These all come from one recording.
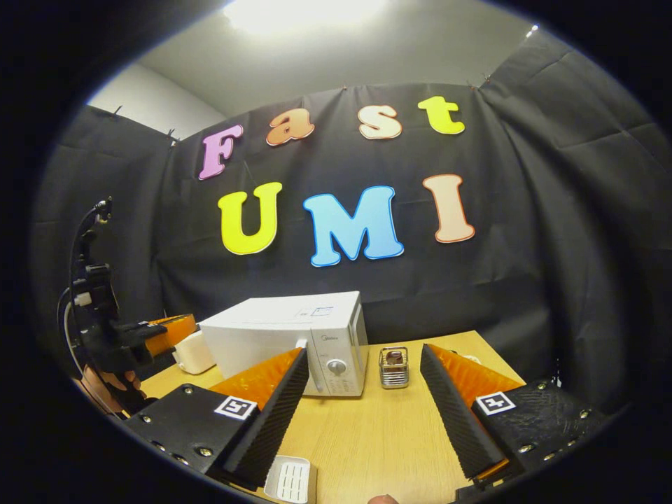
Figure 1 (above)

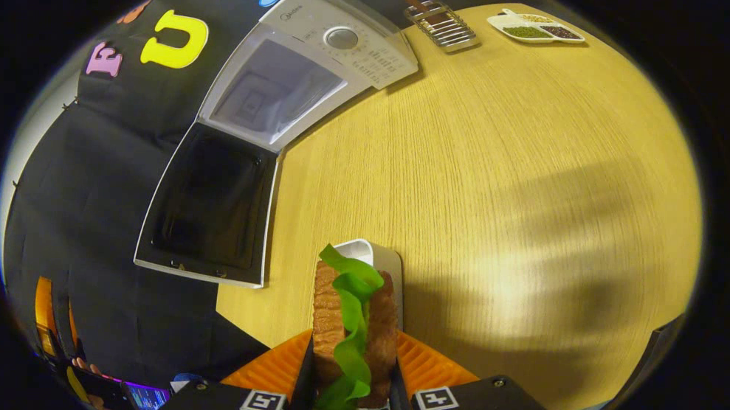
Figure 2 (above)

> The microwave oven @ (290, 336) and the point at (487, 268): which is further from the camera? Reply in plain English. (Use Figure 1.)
Out of the microwave oven @ (290, 336) and the point at (487, 268), the one further from the camera is the point at (487, 268).
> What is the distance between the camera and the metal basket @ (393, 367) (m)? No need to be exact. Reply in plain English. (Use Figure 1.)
Looking through the camera, the metal basket @ (393, 367) is about 0.47 m away.
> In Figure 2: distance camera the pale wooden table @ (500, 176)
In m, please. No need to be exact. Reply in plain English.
The camera's distance to the pale wooden table @ (500, 176) comes out to 0.19 m.
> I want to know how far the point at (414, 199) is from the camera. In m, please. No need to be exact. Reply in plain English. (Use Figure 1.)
From where the picture was taken, the point at (414, 199) is about 0.78 m away.
